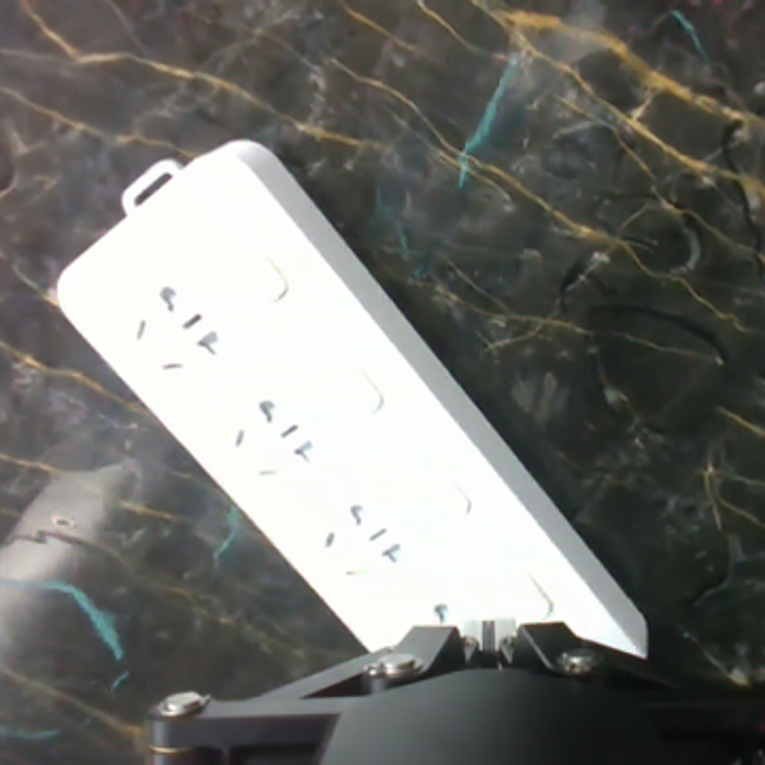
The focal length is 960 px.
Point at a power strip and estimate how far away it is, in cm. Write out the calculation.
Position in the image: (224, 298)
Edge pixels: (257, 526), (445, 372)
Apparent size = √((445 - 257)² + (526 - 372)²) = 243 px
Real size ≈ 7.5 cm
Distance = focal length · real size / apparent size = 960 · 7.5 / 243 = 29.6 cm
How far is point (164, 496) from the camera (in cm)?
33.1
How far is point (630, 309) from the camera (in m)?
0.290
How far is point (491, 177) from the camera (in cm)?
28.0
